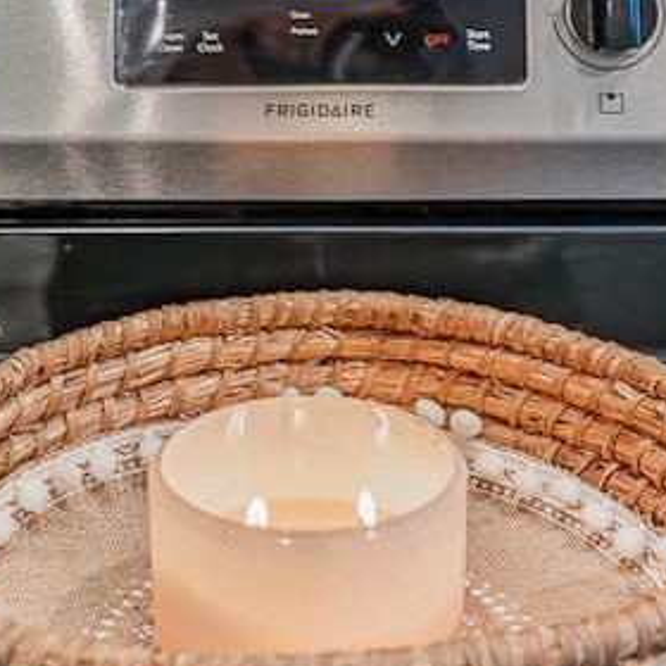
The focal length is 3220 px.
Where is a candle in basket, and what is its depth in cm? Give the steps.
Location: (308, 529)
Edge pixels: (151, 538), (465, 519)
Apparent size = √((465 − 151)² + (538 − 519)²) = 315 px
Physical size ≈ 13.5 cm
Depth = focal length × physical size ÷ apparent size = 3220 × 13.5 ÷ 315 = 138.0 cm
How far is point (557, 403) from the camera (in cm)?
157.0
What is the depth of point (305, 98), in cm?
184.3
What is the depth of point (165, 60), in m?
1.844
